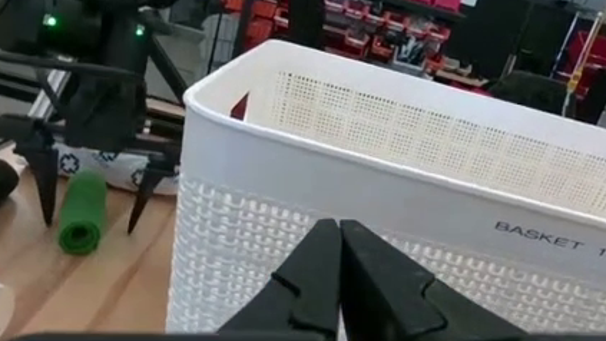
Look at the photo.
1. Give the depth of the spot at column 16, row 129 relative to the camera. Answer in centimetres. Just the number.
39.9
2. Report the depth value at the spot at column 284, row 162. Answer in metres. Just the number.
0.148
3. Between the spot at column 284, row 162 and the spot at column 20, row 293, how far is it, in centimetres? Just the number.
30.8
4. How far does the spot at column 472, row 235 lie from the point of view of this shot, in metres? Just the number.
0.152
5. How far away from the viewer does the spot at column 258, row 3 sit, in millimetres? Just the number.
2400
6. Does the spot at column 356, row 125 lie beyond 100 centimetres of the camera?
No
